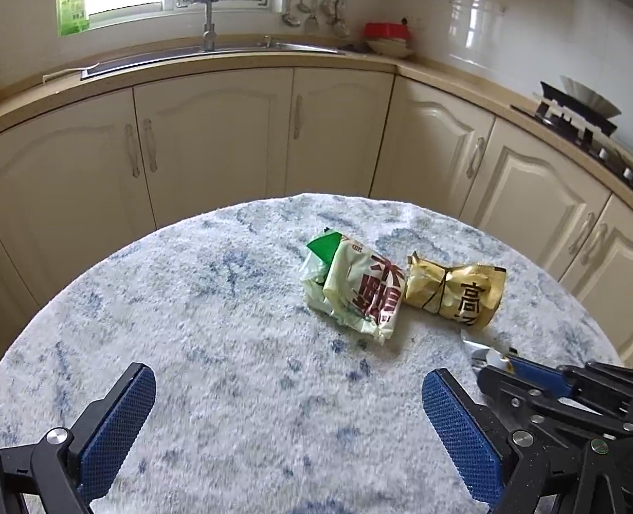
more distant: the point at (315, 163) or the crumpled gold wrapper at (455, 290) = point at (315, 163)
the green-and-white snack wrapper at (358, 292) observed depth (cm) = 22.7
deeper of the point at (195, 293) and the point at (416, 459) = point at (195, 293)
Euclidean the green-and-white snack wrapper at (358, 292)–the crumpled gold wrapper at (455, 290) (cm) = 7.9
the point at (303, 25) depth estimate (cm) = 125.1
